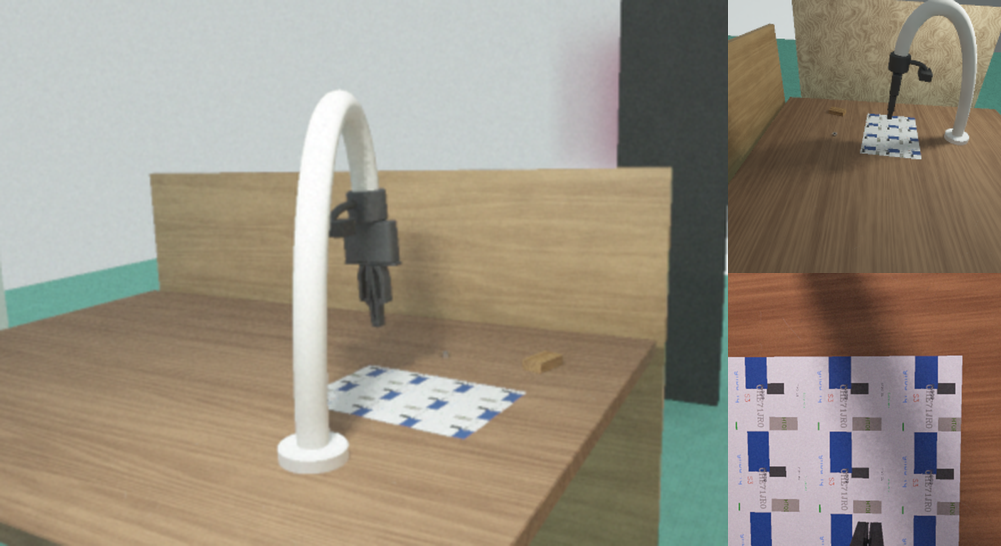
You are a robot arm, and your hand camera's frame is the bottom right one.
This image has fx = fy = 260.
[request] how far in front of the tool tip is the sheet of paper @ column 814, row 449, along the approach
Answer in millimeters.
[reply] About 104 mm along the axis.
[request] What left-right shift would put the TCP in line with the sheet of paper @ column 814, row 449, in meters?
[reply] Roughly 0.061 m to the left.
